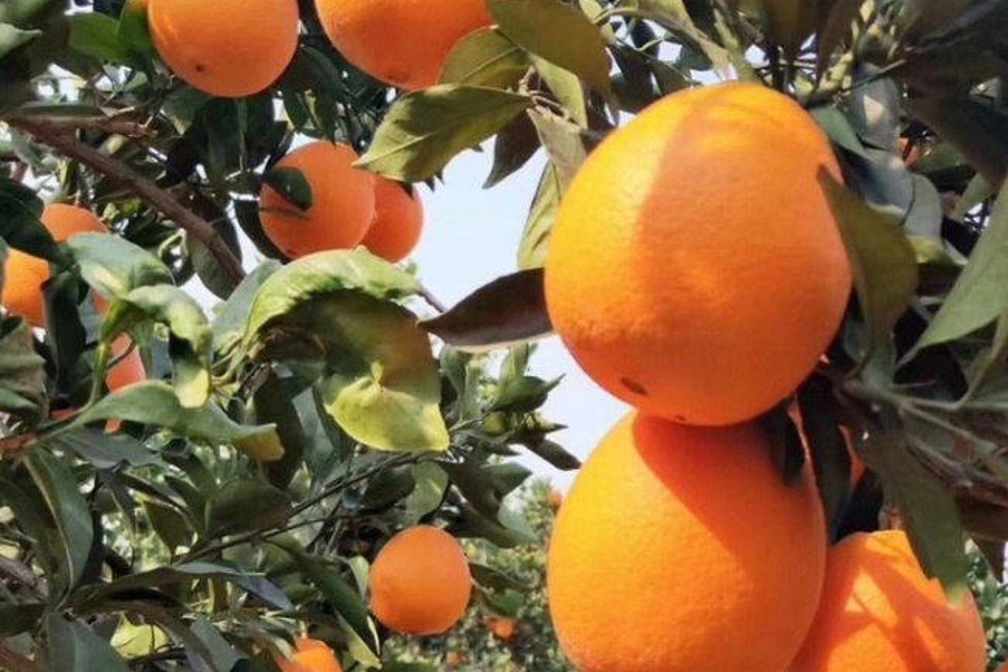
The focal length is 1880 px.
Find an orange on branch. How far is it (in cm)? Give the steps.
Position in the image: (702, 254)
Edges: (658, 414), (748, 84)
Apparent size = sqrt((748 - 658)^2 + (414 - 84)^2) = 342 px
Real size: about 8.5 cm
Depth = focal length * real size / apparent size = 1880 * 8.5 / 342 = 46.7 cm
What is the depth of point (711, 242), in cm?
46.7
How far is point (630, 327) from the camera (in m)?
0.467
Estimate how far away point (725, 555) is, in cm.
49.6
